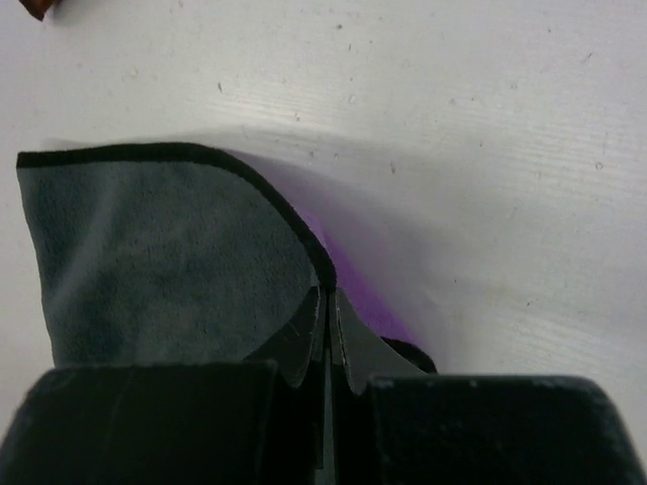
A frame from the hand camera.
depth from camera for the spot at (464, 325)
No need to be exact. About 20 centimeters from the camera.
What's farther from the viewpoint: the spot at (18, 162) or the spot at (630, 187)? The spot at (18, 162) is farther.
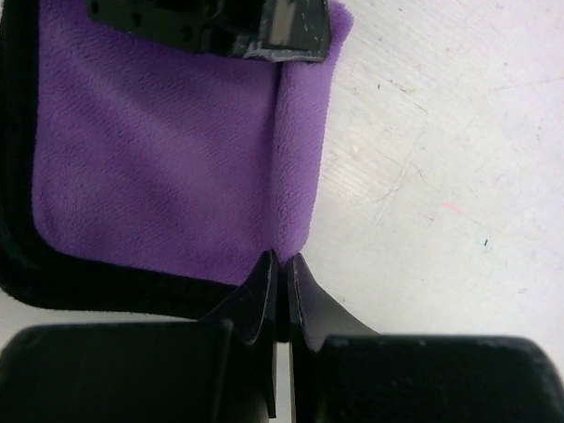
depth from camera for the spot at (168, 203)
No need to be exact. About 17 centimeters from the camera.
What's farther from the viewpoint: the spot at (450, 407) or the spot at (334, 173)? The spot at (334, 173) is farther.
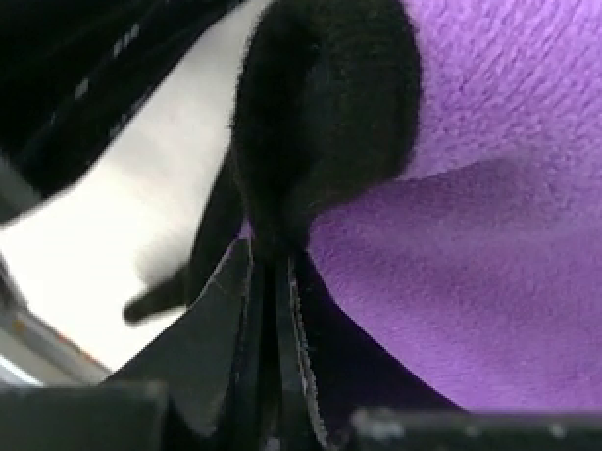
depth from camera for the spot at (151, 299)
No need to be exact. About 23 centimeters from the camera.
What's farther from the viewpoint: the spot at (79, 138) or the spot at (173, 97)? The spot at (173, 97) is farther.
